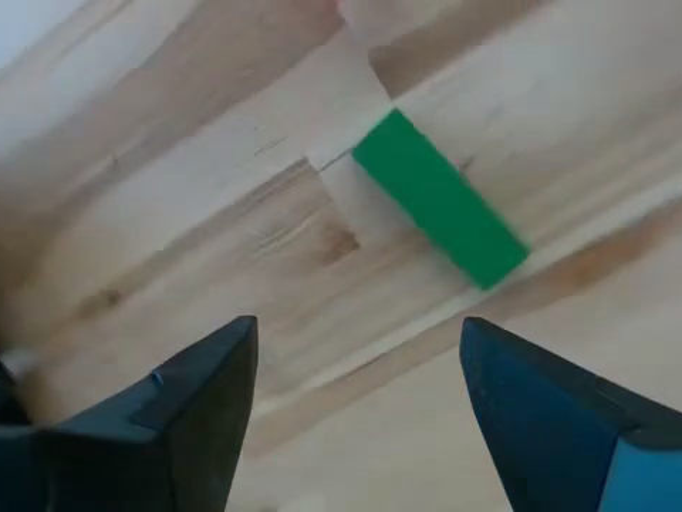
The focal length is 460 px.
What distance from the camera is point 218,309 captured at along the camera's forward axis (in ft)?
0.660

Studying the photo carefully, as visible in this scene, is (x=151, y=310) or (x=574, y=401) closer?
(x=574, y=401)

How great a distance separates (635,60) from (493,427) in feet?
0.512

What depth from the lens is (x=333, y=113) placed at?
18.4 cm

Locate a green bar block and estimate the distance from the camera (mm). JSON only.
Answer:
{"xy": [439, 201], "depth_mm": 173}

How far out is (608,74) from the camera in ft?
0.574

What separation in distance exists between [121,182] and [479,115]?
0.494 feet

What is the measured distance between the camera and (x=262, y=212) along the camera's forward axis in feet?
0.632

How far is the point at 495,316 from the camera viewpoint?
7.63 inches

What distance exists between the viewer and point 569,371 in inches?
3.11

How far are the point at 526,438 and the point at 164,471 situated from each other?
61mm

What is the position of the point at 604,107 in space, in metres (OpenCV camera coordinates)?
(0.100, -0.056, 0.177)

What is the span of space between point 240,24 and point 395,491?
0.695ft

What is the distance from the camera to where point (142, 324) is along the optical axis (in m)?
0.205

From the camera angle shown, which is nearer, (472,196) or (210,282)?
(472,196)

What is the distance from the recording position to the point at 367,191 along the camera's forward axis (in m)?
0.188

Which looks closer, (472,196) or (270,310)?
(472,196)

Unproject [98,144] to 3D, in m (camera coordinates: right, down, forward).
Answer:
(-0.103, -0.048, 0.192)
